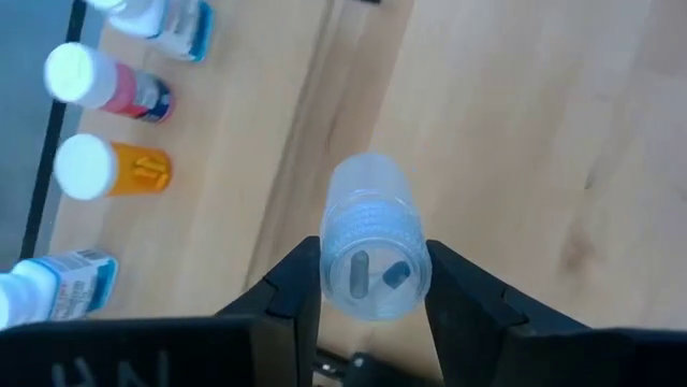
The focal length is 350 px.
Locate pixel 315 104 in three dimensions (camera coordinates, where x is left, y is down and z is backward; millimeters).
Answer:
(38, -112, -423)

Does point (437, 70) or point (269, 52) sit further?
point (437, 70)

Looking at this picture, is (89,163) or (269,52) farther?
(269,52)

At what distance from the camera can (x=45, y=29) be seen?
4.537 feet

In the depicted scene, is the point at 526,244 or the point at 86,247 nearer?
the point at 86,247

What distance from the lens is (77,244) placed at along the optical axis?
312 millimetres

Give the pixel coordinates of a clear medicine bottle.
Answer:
[375, 249]

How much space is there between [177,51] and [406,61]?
0.246 meters

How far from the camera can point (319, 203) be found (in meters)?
0.425

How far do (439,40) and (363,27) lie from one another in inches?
3.56

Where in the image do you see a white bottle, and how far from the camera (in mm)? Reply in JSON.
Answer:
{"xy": [161, 16], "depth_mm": 232}

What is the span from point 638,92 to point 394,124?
0.254m

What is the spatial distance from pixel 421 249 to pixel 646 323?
41.9 centimetres

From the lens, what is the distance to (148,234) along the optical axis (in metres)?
0.302

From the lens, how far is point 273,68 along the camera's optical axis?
0.914 ft

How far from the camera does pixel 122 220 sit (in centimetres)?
30.5

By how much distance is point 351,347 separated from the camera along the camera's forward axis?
0.424 metres

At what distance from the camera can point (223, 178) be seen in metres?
0.289

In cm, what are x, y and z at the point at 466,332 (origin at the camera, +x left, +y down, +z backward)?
(-2.5, 2.8, -7.1)
